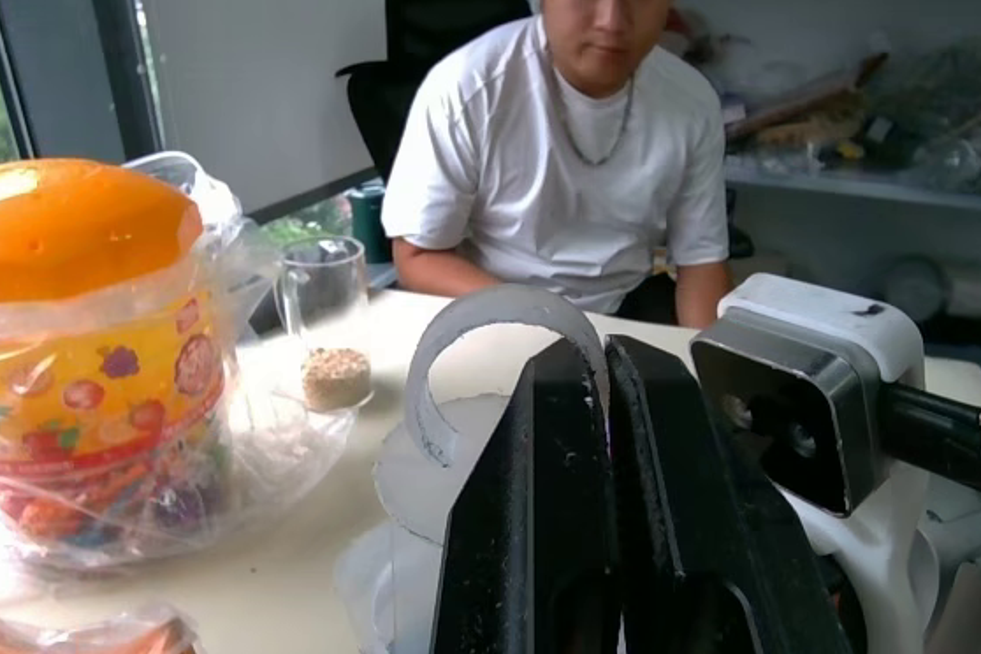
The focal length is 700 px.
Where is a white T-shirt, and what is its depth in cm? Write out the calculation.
Pixel: (493, 183)
Endpoints: (412, 113), (727, 212)
Size in pixels = √((727 - 412)² + (212 - 113)²) = 330 px
Actual size ≈ 45.9 cm
Distance from the camera = focal length · actual size / size in pixels = 700 · 45.9 / 330 = 97.4 cm
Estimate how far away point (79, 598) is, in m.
0.360
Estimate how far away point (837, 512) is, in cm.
14.7
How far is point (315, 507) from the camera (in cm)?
43.0
